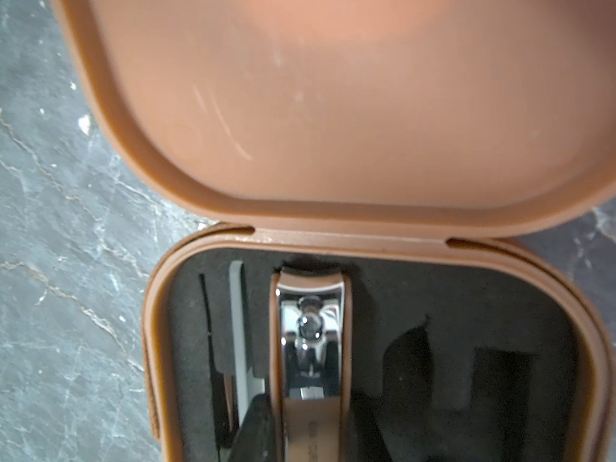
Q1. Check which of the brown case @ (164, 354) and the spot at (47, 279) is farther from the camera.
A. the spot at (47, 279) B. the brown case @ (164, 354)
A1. A.

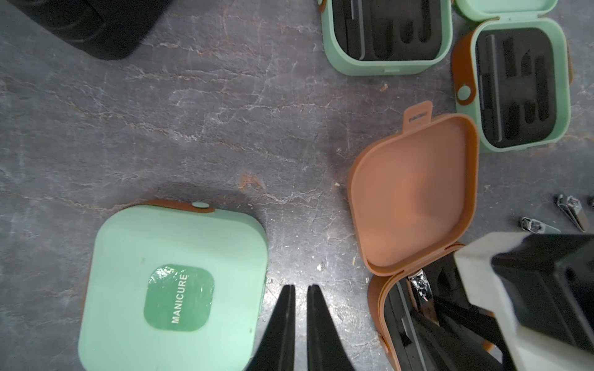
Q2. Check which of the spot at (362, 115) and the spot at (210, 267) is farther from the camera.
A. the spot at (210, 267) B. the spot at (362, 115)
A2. B.

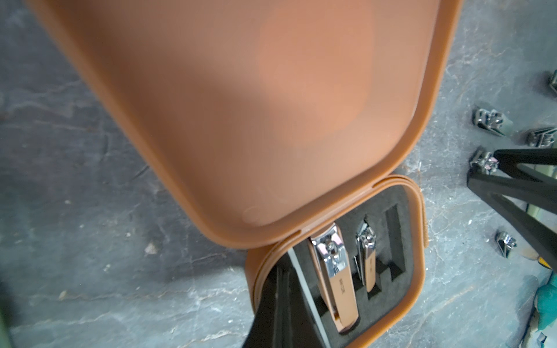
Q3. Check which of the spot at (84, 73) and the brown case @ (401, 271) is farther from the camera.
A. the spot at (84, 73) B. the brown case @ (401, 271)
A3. B.

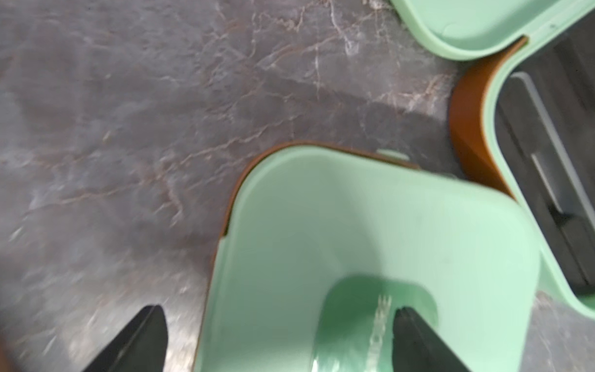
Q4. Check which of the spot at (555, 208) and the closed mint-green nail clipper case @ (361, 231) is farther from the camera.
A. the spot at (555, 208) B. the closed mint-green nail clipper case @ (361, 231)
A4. A.

